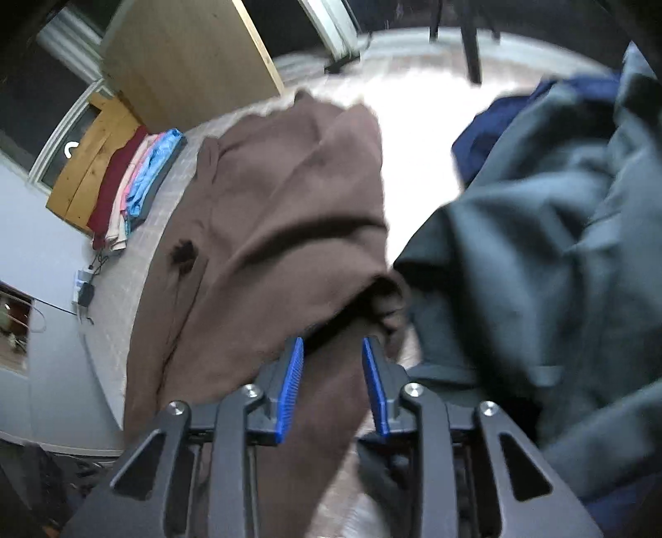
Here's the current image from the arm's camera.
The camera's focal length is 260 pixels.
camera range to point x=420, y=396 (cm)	7.4
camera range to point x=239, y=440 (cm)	5.6
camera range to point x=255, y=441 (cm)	6.7
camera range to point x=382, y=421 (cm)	6.9
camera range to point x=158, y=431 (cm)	5.3
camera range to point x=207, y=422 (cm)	6.5
